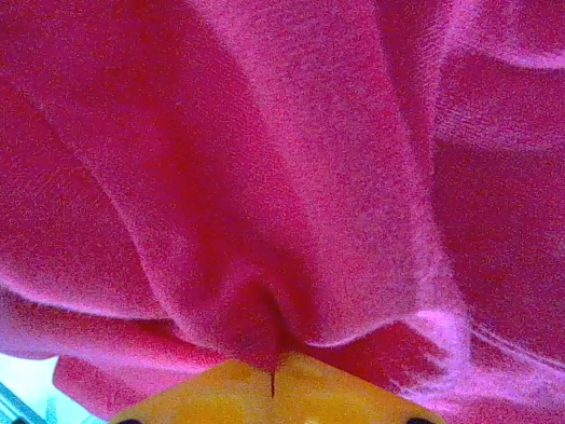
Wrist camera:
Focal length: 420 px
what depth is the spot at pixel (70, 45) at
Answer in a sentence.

The spot at pixel (70, 45) has a depth from the camera of 0.093 m.

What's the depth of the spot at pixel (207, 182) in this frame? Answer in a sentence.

The spot at pixel (207, 182) is at a depth of 0.094 m.

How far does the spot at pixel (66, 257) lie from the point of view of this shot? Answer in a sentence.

Measured from the camera, the spot at pixel (66, 257) is 0.100 m away.

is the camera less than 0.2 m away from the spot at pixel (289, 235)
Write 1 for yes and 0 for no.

1

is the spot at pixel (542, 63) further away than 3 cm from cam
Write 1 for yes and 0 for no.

1

